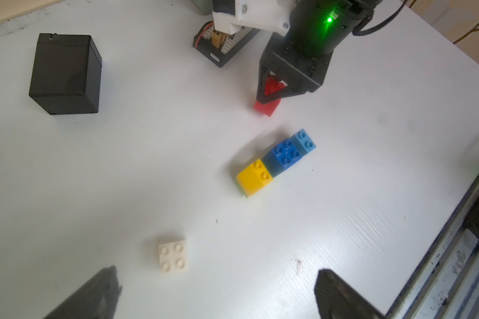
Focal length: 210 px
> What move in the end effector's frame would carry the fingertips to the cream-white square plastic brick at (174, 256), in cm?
left: 4.7 cm, down: 10.2 cm and forward: 9.8 cm
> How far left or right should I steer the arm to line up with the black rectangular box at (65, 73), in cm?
left: 20.5 cm
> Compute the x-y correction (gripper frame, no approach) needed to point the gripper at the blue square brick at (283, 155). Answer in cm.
right: 8.7 cm and down: 2.6 cm
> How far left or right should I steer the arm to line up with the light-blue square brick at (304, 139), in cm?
right: 12.1 cm
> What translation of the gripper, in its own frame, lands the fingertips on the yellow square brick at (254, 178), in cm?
right: 4.9 cm, down: 5.0 cm and forward: 16.8 cm
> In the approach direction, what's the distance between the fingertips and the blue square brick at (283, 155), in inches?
around 7.1 in
